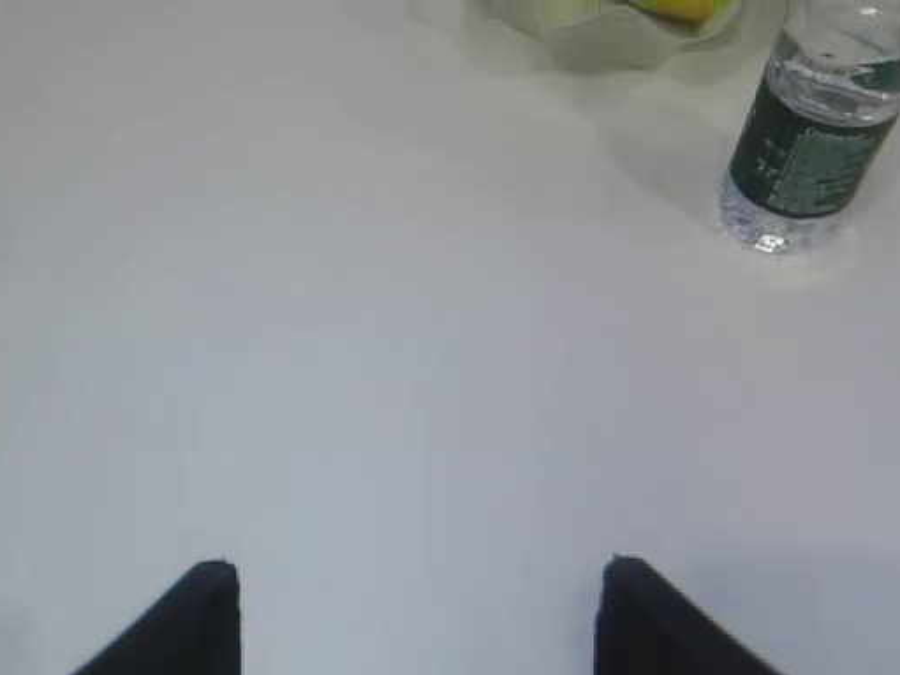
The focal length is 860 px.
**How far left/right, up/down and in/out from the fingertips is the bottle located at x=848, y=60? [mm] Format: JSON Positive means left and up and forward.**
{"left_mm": -171, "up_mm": 72, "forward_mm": 270}

